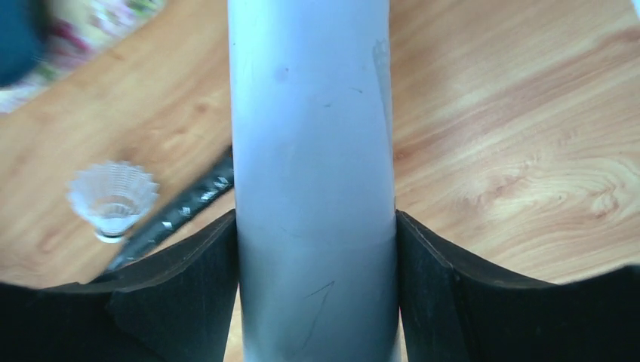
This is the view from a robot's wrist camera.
In reality, the white shuttlecock at pixel <112, 196> is 5.8 centimeters wide.
From the lens, the white tube at pixel <309, 56> is about 10.0 centimeters away.
Measured point to point, the white tube at pixel <309, 56> and the floral tray at pixel <92, 23> are 24.9 centimeters apart.
